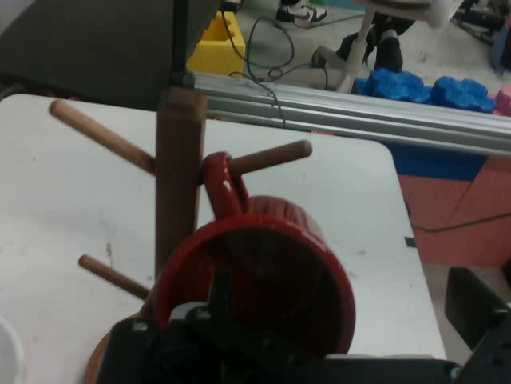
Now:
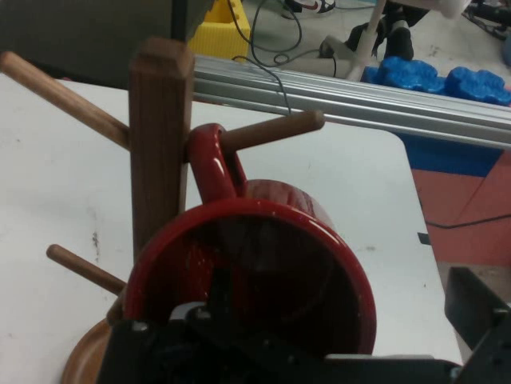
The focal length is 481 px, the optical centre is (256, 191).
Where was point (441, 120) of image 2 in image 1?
[427, 129]
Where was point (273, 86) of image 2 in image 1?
[268, 100]
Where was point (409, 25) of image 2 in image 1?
[398, 33]
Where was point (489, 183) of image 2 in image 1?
[476, 187]
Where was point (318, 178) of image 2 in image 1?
[312, 187]
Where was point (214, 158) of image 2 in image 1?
[224, 182]
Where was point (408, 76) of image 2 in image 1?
[396, 87]
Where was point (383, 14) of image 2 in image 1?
[373, 24]
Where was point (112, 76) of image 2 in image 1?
[116, 95]
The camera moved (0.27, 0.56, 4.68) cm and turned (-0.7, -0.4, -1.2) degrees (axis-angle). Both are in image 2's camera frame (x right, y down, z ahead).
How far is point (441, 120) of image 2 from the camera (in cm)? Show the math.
Same point in image 1: (427, 129)
Lens distortion: small
With the camera's turn undone = (427, 129) rotated by (0.7, 0.4, 1.2) degrees = (432, 127)
Disparity in x = 432 - 441 = -9 px, too small to triangulate
Depth by eye ≈ 90.0 cm
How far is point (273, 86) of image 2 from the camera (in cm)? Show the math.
Same point in image 1: (268, 100)
Lens distortion: small
With the camera's turn undone = (268, 100) rotated by (0.7, 0.4, 1.2) degrees = (273, 94)
Disparity in y = 94 - 86 = 8 px, too small to triangulate
Depth by eye ≈ 86.1 cm
